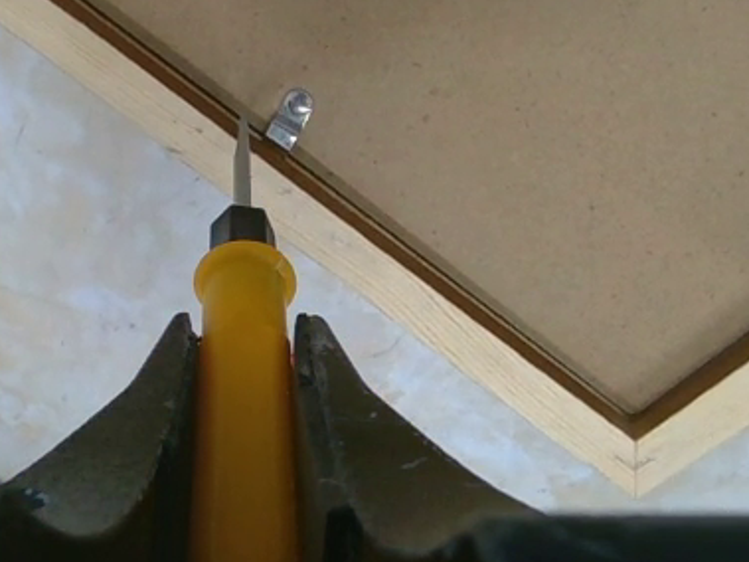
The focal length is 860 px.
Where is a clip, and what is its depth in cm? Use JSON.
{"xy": [287, 117], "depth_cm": 22.1}
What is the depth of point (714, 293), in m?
0.211
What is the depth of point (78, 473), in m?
0.084
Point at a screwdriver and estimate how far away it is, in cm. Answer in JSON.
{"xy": [244, 513], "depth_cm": 10.3}
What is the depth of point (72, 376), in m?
0.295
